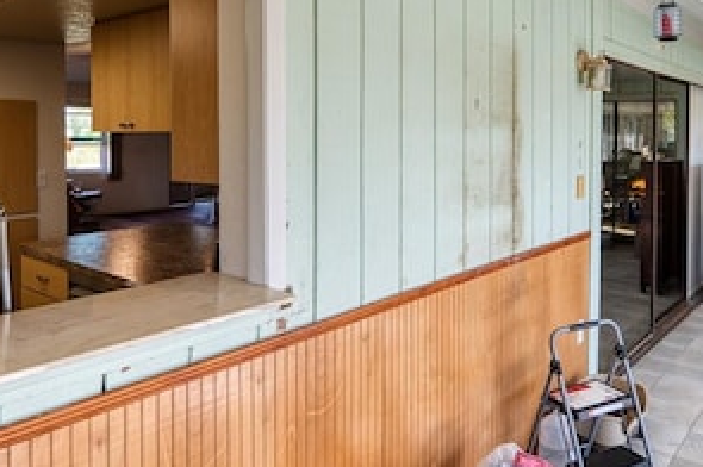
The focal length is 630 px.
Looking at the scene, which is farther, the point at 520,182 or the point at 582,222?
the point at 582,222

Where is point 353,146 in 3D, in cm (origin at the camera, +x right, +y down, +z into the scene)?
(1, -28, 197)

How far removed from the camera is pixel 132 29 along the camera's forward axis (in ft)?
11.6

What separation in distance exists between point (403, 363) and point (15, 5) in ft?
9.51

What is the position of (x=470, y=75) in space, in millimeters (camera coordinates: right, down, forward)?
(488, -649, 2452)

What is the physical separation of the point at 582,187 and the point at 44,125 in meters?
4.05

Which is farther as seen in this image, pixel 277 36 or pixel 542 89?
pixel 542 89

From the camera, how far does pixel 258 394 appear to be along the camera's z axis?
1.82 m

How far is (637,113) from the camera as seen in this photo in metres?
6.12

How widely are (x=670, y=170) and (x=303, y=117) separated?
5235mm

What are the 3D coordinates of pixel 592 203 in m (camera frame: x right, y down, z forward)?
(1.47, -0.19, 3.72)

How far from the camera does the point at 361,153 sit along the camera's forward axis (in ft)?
6.57

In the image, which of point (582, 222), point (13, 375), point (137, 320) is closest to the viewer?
point (13, 375)

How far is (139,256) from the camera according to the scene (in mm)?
2958

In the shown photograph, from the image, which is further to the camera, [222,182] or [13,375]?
[222,182]

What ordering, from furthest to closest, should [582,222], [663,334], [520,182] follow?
[663,334] → [582,222] → [520,182]

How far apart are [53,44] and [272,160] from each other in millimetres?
4068

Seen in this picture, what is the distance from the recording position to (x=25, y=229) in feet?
16.6

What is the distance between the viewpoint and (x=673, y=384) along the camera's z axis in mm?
4252

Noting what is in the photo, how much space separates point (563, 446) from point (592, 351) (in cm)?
72

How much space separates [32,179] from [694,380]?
16.6 feet

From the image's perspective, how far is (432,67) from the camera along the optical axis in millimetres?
2243

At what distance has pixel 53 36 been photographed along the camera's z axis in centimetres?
465
